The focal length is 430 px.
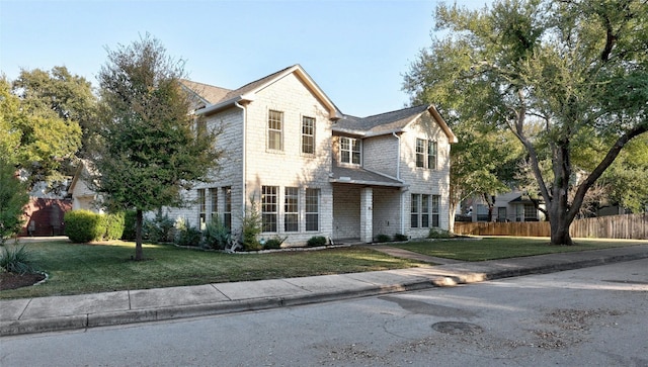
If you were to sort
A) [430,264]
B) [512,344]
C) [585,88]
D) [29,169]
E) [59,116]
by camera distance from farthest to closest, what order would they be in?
[59,116], [29,169], [585,88], [430,264], [512,344]

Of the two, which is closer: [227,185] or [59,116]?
[227,185]

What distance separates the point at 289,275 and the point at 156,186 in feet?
14.7

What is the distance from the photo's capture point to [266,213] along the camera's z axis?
17328 millimetres

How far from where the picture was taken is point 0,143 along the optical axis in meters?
11.8

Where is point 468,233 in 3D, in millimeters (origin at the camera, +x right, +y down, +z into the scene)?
(12110, 4164, 35688)

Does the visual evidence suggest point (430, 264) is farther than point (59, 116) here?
No

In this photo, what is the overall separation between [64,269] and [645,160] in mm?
27233

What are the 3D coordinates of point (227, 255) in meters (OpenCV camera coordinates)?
(-3.45, 2.56, 15.16)

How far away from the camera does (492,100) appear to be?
2102 centimetres

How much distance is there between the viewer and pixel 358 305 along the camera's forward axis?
790 centimetres

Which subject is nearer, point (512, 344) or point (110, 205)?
point (512, 344)

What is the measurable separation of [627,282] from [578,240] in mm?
17204

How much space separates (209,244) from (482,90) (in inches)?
583

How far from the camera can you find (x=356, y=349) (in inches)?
207

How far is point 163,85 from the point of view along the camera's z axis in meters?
12.1

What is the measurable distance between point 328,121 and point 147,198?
9696 millimetres

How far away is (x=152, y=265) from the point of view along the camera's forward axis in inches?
467

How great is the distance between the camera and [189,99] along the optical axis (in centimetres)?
1436

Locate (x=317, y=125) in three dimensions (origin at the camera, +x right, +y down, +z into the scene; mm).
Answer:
(-292, -2564, 18891)

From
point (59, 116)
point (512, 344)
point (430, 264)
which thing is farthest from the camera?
point (59, 116)

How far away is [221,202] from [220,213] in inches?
19.1

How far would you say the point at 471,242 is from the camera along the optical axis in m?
23.0
